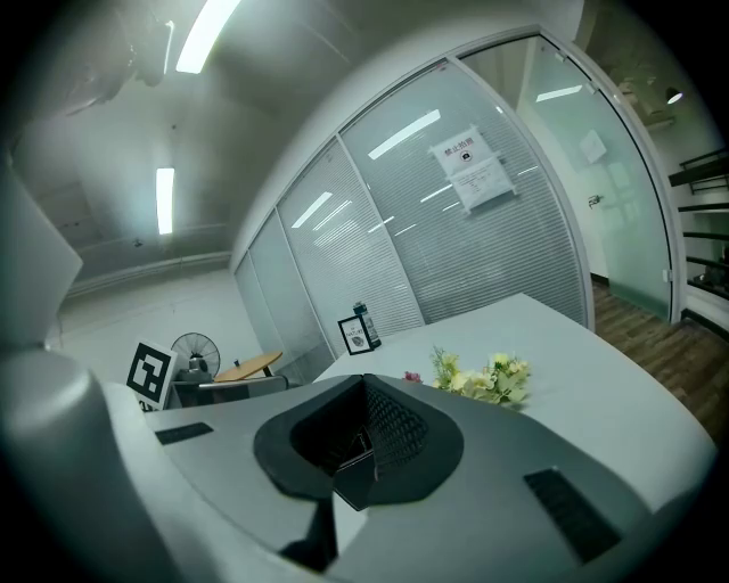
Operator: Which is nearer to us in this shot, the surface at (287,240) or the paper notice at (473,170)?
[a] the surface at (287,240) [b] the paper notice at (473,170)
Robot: b
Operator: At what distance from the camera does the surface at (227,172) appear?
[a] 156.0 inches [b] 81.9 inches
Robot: b
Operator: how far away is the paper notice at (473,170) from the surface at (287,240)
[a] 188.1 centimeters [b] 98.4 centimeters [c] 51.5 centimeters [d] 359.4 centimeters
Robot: a
